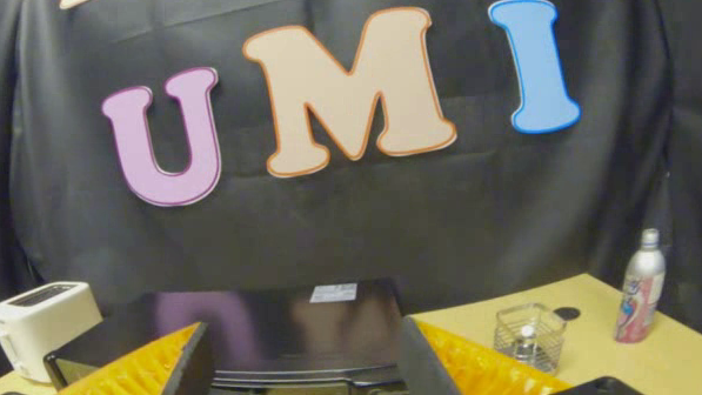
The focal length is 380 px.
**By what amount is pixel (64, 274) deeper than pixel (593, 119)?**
Approx. 10.9 centimeters

